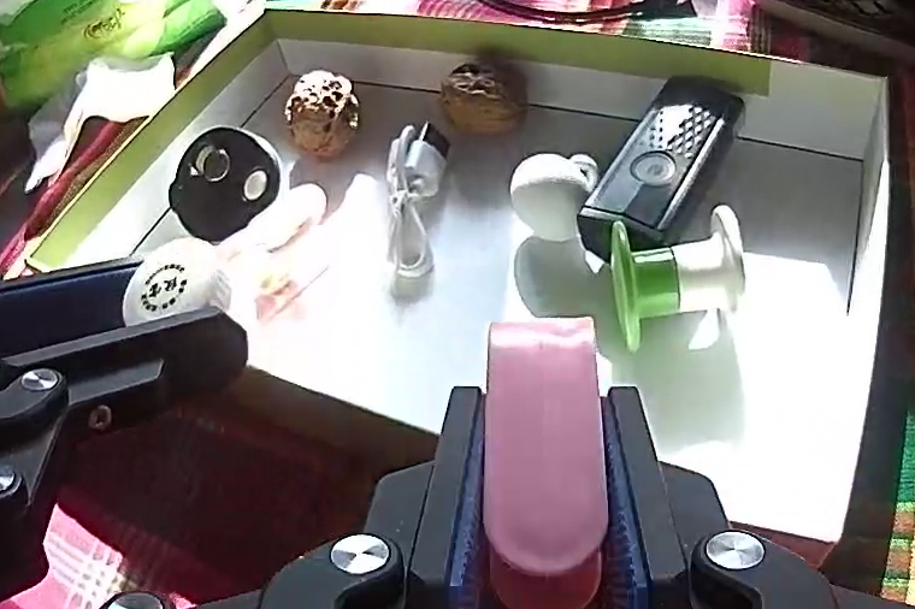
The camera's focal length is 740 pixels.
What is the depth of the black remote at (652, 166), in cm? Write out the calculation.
Actual size ≈ 2.7 cm
Edge pixels: (621, 147), (699, 195)
Apparent size = √((699 − 621)² + (195 − 147)²) = 92 px
Distance from the camera = focal length × actual size / apparent size = 740 × 2.7 / 92 = 21.7 cm
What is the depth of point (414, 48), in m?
0.270
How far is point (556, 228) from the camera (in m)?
0.217
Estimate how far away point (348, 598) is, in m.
0.071
